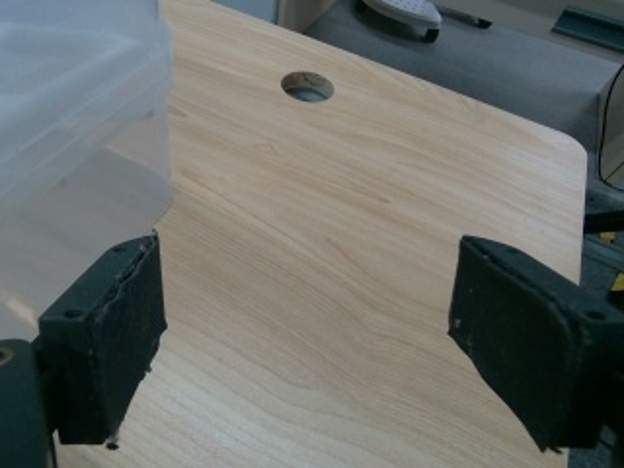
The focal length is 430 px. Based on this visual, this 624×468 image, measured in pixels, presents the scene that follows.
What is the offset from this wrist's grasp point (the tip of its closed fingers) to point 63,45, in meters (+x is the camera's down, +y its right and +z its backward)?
(-0.079, -0.094, -0.042)

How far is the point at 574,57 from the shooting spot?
1886mm

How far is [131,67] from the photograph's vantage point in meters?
0.180

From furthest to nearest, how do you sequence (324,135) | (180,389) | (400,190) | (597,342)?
(324,135)
(400,190)
(180,389)
(597,342)

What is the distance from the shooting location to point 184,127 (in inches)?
13.00

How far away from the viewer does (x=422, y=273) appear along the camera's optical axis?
0.926ft

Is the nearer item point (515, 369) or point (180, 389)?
point (515, 369)

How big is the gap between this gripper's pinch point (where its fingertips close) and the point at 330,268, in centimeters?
16.0

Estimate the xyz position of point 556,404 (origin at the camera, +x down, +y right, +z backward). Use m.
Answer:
(0.027, 0.039, -0.071)

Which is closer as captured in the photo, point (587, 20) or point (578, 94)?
point (587, 20)

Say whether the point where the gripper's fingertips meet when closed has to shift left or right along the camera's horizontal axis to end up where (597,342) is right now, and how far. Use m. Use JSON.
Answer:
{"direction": "right", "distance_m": 0.044}

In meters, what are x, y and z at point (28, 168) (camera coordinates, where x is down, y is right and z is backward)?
(-0.024, -0.106, -0.148)

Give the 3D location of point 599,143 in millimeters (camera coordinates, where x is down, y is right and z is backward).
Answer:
(-297, 935, -1477)

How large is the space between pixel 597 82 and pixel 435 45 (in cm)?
64.4

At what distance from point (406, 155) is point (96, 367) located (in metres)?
0.325

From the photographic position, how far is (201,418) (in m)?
0.202

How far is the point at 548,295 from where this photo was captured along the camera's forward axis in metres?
0.074

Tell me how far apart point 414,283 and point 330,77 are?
23.1 cm

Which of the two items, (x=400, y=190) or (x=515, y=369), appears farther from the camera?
(x=400, y=190)

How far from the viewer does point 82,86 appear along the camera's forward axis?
0.530 feet

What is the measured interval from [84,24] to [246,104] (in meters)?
0.207

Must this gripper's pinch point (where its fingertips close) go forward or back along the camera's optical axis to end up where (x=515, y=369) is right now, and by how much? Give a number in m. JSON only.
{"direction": "back", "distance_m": 0.033}

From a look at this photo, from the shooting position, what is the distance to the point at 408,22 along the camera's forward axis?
1.745 m

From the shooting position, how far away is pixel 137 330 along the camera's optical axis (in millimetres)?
79

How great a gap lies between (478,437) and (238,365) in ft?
0.419

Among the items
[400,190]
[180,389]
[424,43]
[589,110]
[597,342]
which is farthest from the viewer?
[424,43]

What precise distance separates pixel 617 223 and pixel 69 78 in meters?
1.277
